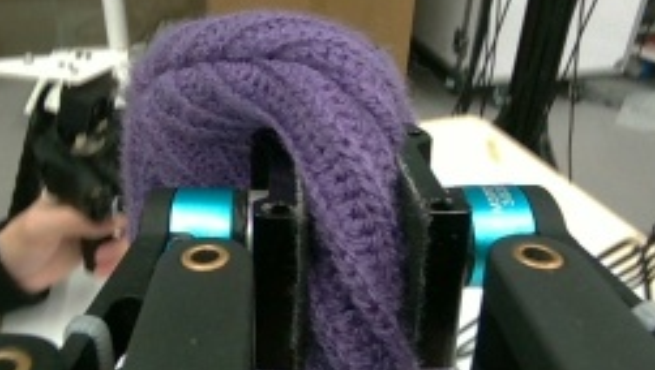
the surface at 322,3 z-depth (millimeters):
1903
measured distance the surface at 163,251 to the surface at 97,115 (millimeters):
327
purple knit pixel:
298,147
